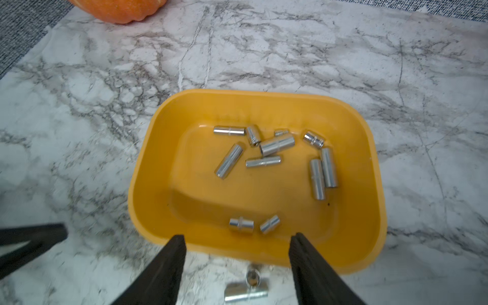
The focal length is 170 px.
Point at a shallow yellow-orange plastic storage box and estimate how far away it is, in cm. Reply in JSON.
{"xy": [182, 200], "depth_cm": 23.0}
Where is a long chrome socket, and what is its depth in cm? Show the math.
Position in the image: (232, 156)
Endpoints: (218, 176), (240, 145)
Size in pixels = √((240 − 218)² + (176 − 145)²) = 38 px
Actual size ≈ 5.0 cm
Distance = focal length × actual size ÷ size in pixels = 170 × 5.0 ÷ 38 = 22.4 cm
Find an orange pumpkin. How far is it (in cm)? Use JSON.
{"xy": [110, 11], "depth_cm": 32.0}
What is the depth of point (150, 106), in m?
0.30
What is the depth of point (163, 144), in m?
0.22
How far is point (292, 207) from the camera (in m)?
0.22
